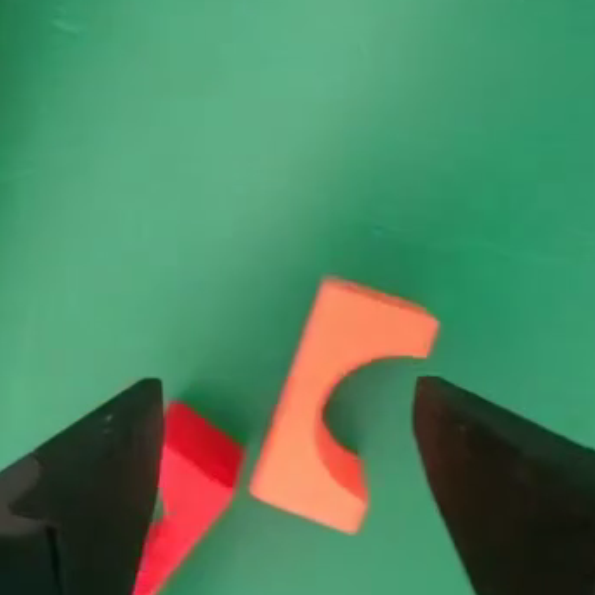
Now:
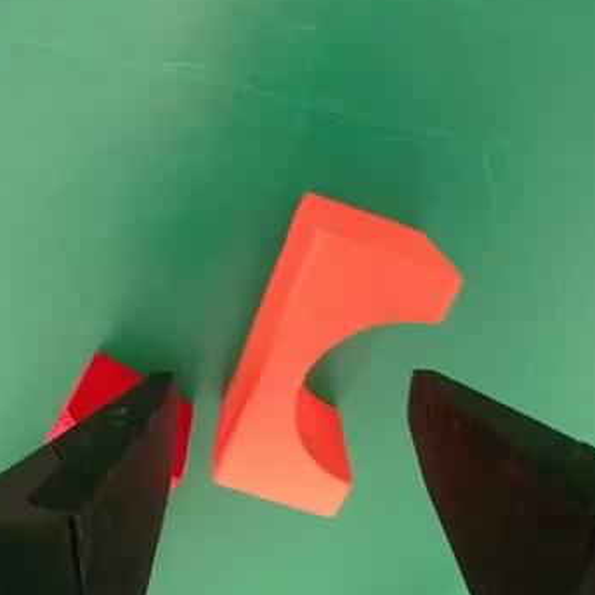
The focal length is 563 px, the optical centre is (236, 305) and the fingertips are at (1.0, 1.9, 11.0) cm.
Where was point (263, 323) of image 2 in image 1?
[292, 371]
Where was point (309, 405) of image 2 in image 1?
[328, 434]
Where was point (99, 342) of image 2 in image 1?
[176, 392]
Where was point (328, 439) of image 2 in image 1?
[345, 464]
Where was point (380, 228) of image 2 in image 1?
[382, 295]
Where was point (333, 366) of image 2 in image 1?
[354, 417]
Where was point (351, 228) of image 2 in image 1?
[355, 291]
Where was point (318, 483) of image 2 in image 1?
[336, 499]
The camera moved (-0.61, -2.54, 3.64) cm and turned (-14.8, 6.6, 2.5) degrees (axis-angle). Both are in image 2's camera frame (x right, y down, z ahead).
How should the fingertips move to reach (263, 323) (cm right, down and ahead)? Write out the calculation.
In image 1: (292, 371)
Lens distortion: small
Corrected for the turn = (292, 371) rotated by (14.8, -6.6, -2.5) degrees = (226, 224)
Shift in y = 224 − 323 = -99 px
Pixels from centre = 224 − 305 = -81 px
Depth = (focal length × move down − pixels from centre × move ahead) ÷ shift = (563 × (-2.54) − (-81) × 3.64) ÷ (-99) = (-1430.02 − (-294.84)) ÷ (-99) = -1135.18 ÷ (-99) = 11.5 cm
Right of the camera = (x − centre x) × depth ÷ focal length = (263 − 236) × 11.5 ÷ 563 = 0.6 cm
Down from the camera = (y − centre y) × depth ÷ focal length = (323 − 305) × 11.5 ÷ 563 = 0.4 cm
From the fingertips = (right, down, depth) − fingertips = (0.6, 0.4, 11.5) − (1.0, 1.9, 11.0) = (-0.4, -1.5, 0.5) cm
Between the fingers? maybe
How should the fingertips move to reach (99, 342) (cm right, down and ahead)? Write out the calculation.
In image 1: (176, 392)
Lens distortion: small
Corrected for the turn = (176, 392) rotated by (14.8, -6.6, -2.5) degrees = (110, 250)
Shift in y = 250 − 342 = -92 px
Pixels from centre = 250 − 305 = -55 px
Depth = (focal length × move down − pixels from centre × move ahead) ÷ shift = (563 × (-2.54) − (-55) × 3.64) ÷ (-92) = (-1430.02 − (-200.2)) ÷ (-92) = -1229.82 ÷ (-92) = 13.4 cm
Right of the camera = (x − centre x) × depth ÷ focal length = (99 − 236) × 13.4 ÷ 563 = -3.3 cm
Down from the camera = (y − centre y) × depth ÷ focal length = (342 − 305) × 13.4 ÷ 563 = 0.9 cm
From the fingertips = (right, down, depth) − fingertips = (-3.3, 0.9, 13.4) − (1.0, 1.9, 11.0) = (-4.3, -1.0, 2.4) cm
Between the fingers? no
